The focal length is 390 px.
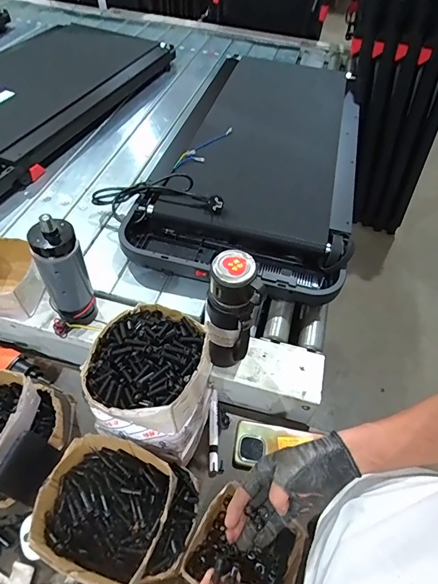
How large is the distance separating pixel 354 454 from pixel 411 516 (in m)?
0.115

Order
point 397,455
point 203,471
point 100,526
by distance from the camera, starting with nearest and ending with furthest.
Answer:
1. point 397,455
2. point 100,526
3. point 203,471

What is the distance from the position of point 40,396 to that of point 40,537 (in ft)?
0.744

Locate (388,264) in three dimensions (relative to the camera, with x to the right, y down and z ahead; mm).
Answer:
(785, -127, 1798)

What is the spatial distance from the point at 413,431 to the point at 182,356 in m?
0.283

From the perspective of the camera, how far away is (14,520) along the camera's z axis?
0.597 metres

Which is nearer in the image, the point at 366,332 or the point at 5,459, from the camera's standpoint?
the point at 5,459

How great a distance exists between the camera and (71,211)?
949 mm

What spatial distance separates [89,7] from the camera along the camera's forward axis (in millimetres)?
1723

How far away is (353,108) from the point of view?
1.216 m

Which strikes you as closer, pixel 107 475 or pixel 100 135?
pixel 107 475

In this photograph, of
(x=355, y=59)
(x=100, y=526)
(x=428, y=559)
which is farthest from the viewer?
(x=355, y=59)

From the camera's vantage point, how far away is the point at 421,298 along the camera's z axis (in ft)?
5.825

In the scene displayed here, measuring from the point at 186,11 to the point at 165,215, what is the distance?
5.316 feet

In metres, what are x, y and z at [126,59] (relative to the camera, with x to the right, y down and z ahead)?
(-0.328, -0.823, 1.375)

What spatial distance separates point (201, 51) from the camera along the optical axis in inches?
60.77

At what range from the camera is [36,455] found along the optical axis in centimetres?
54.0

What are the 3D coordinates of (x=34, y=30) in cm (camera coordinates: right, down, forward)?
(-76.0, -107.8, 159.9)

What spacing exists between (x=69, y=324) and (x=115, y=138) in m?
0.749

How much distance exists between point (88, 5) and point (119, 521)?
6.690 ft

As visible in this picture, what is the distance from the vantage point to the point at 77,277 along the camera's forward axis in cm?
67.7

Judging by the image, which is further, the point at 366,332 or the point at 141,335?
the point at 366,332

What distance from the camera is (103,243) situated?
0.925 metres
